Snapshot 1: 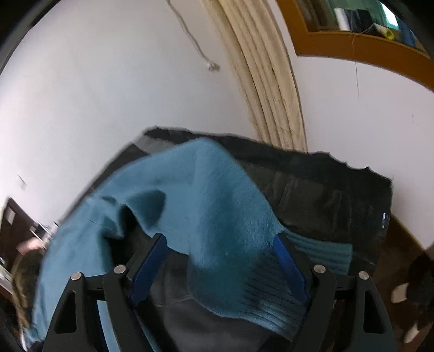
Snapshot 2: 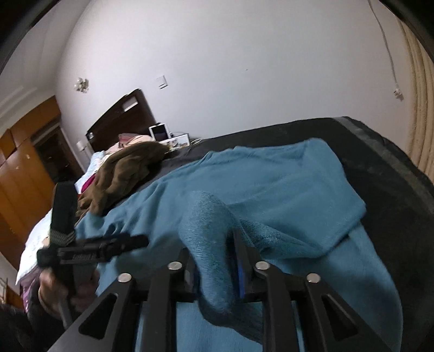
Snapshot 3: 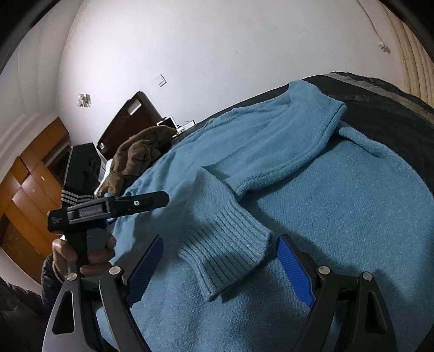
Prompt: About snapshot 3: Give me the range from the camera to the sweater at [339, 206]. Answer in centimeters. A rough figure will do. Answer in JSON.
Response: {"value_cm": 11}

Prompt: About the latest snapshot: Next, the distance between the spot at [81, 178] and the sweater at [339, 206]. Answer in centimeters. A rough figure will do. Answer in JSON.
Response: {"value_cm": 26}

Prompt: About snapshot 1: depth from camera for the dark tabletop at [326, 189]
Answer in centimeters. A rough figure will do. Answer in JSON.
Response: {"value_cm": 13}

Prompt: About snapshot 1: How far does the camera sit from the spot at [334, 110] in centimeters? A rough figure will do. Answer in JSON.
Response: {"value_cm": 61}

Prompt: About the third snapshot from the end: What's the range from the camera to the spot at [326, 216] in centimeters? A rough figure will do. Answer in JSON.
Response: {"value_cm": 12}

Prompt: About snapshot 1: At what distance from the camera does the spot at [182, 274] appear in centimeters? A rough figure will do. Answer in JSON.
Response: {"value_cm": 14}

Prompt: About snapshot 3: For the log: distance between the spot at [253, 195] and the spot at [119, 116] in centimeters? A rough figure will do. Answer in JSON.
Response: {"value_cm": 188}

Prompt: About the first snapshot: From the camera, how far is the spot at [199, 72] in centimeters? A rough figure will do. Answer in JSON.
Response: {"value_cm": 80}

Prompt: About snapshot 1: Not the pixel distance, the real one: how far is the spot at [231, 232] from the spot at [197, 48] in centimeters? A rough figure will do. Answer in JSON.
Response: {"value_cm": 103}

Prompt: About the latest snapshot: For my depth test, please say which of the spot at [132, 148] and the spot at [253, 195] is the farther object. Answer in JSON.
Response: {"value": "spot at [132, 148]"}

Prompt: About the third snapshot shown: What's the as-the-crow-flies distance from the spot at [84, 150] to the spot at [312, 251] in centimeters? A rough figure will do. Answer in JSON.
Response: {"value_cm": 25}

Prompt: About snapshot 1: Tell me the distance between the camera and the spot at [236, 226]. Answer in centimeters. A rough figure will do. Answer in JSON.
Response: {"value_cm": 12}

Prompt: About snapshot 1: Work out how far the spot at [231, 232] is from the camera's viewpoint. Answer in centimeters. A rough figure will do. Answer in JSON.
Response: {"value_cm": 12}

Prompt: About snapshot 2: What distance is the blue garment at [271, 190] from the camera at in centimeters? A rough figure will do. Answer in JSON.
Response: {"value_cm": 26}

